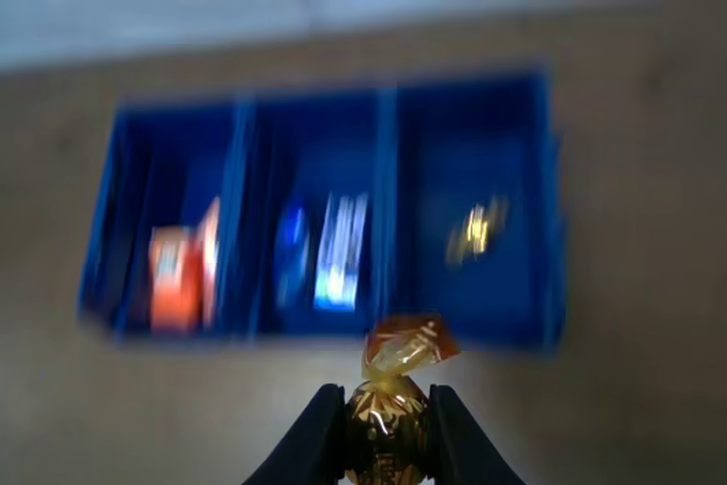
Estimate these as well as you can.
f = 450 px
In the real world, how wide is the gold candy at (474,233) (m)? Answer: Approximately 0.025 m.
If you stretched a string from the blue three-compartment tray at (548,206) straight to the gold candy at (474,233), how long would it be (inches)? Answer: Approximately 3.4 in.
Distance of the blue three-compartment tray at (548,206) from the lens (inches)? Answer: Approximately 9.7 in.
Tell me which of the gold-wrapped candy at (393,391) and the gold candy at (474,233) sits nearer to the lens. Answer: The gold-wrapped candy.
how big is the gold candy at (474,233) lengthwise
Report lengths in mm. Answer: Approximately 63 mm.
